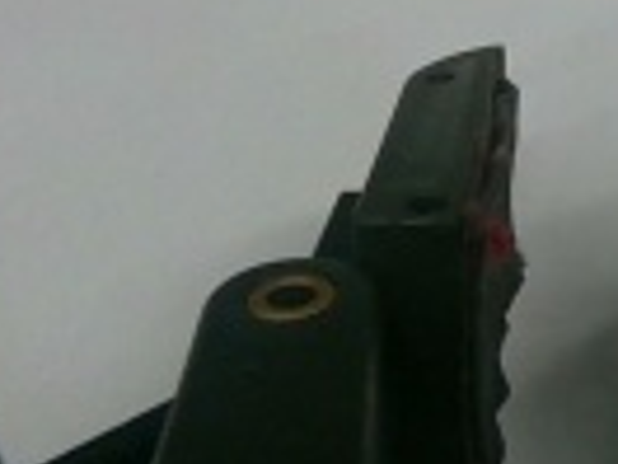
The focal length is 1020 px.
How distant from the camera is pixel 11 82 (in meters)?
0.16

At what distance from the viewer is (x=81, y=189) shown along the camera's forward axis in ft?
0.49

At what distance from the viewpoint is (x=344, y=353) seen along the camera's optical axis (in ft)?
0.21

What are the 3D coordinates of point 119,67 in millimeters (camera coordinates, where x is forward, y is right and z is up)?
(160, -27, 25)

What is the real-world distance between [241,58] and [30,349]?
4.9 cm

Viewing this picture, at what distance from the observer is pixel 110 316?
5.39 inches

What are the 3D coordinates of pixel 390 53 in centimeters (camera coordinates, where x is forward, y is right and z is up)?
(15.0, 1.2, 2.6)

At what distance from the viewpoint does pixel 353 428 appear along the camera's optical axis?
59 millimetres

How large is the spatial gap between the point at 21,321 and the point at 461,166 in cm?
8.0

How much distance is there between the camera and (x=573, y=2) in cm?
14.7

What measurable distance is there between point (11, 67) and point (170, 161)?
33 millimetres

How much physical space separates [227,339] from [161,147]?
8.5cm

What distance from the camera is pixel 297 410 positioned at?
0.06 m

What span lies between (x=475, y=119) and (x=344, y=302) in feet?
0.07

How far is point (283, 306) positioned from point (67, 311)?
0.242 feet

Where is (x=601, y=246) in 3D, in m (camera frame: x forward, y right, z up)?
(0.125, 0.037, -0.002)

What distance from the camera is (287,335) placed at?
0.07 m

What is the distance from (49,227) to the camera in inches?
5.77
